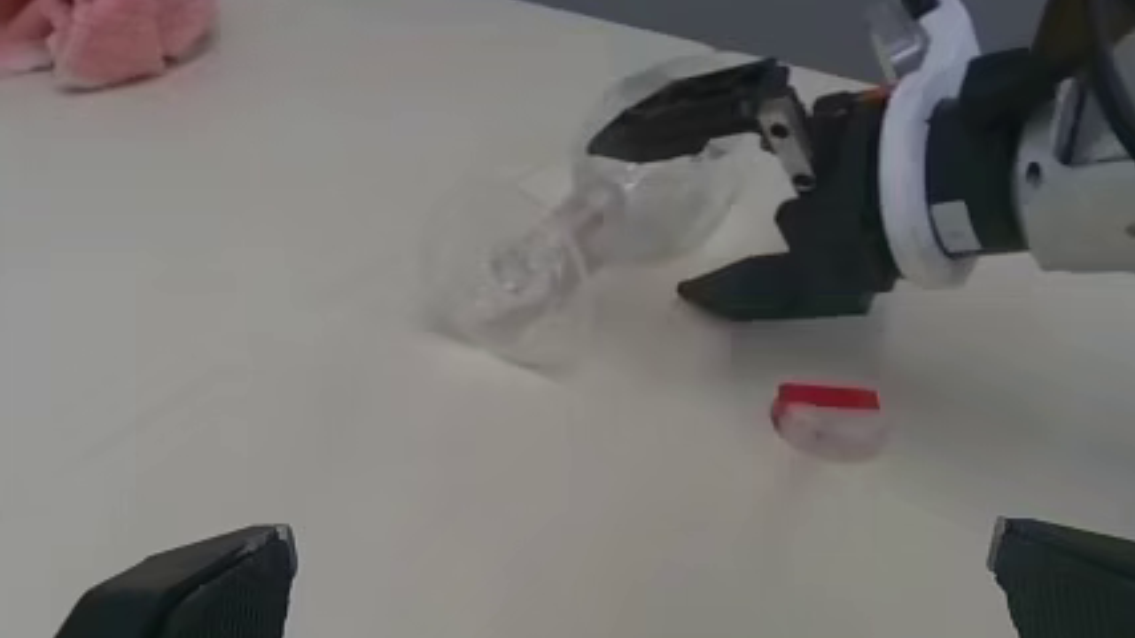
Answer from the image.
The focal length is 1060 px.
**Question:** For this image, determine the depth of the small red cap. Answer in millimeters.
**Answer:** It's roughly 363 mm from the lens.

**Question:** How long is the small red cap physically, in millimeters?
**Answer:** Maybe 41 mm.

